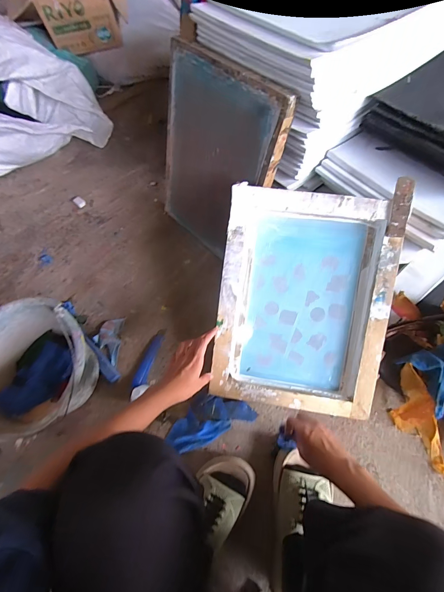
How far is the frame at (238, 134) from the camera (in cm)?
68.0
